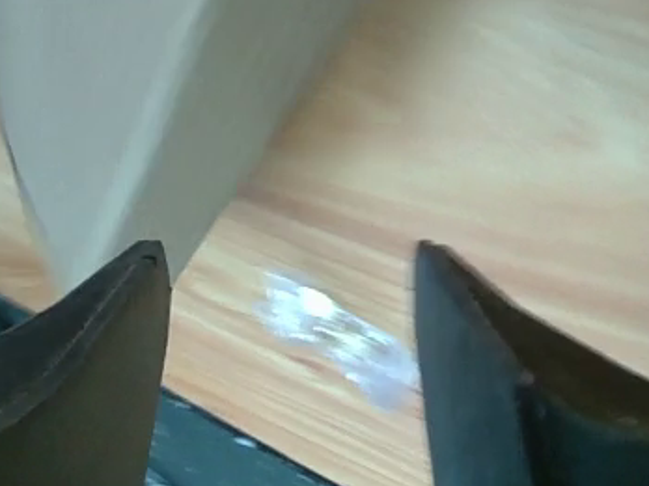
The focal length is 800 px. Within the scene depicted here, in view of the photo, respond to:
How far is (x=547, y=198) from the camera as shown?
203 millimetres

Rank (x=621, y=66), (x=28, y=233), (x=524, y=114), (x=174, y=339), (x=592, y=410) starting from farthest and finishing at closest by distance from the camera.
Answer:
(x=28, y=233) → (x=174, y=339) → (x=524, y=114) → (x=621, y=66) → (x=592, y=410)

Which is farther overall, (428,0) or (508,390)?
(428,0)

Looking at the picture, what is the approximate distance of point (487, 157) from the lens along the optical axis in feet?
0.69

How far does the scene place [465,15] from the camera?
19.3cm

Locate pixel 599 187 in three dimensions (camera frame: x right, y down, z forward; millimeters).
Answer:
(65, -14, 193)

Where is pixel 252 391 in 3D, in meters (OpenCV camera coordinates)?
(-0.030, 0.062, 0.343)

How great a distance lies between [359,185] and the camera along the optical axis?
0.24 meters

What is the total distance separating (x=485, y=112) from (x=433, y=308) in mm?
99

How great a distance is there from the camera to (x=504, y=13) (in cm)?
18.6

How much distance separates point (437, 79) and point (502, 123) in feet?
0.07

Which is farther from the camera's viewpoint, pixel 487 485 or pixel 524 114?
pixel 524 114

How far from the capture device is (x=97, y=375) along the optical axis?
0.312 feet

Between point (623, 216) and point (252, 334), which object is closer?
point (623, 216)

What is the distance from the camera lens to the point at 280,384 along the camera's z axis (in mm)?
326

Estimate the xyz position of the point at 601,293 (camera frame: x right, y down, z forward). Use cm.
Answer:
(7.0, 1.2, 20.7)

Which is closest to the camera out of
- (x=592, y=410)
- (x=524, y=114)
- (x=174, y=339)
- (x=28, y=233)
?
(x=592, y=410)

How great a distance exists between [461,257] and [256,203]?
83 millimetres

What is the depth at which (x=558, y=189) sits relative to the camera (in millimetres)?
200

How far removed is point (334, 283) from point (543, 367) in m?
0.19

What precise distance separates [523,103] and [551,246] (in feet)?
0.13

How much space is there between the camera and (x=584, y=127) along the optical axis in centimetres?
18.7

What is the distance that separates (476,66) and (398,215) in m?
0.06
